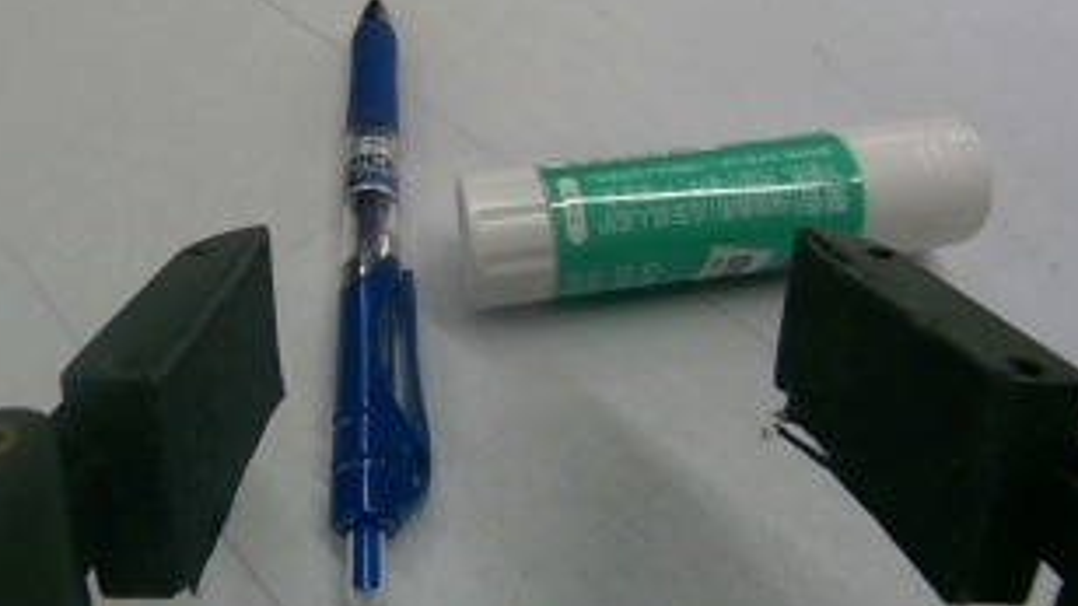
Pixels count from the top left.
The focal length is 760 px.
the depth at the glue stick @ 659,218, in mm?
134 mm

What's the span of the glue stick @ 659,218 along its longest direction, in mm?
98 mm

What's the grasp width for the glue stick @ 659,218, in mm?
23 mm

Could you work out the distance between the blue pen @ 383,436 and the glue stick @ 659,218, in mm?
60 mm

